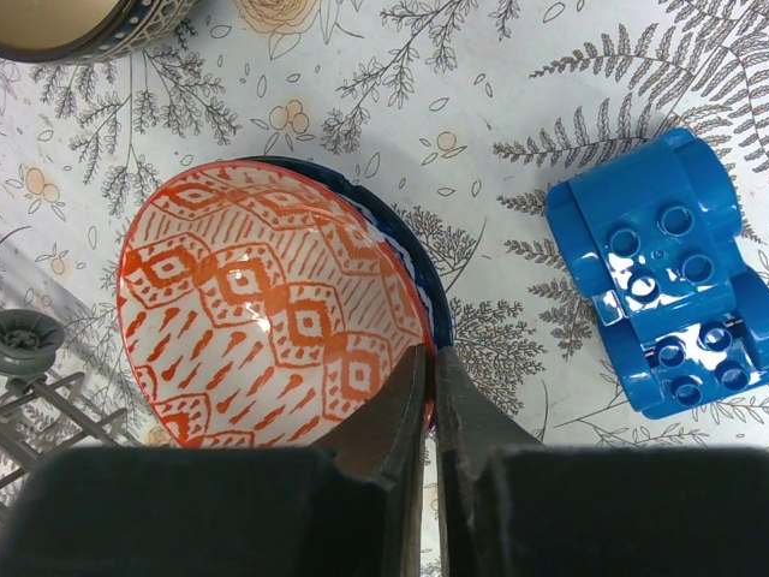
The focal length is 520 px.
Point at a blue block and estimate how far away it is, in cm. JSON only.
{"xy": [643, 215], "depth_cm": 15.9}
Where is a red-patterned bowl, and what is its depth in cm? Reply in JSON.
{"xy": [270, 313], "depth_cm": 18.8}
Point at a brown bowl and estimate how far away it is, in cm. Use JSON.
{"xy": [30, 30], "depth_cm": 16.8}
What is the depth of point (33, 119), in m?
0.24
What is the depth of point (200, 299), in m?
0.18
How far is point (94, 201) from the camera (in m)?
0.25
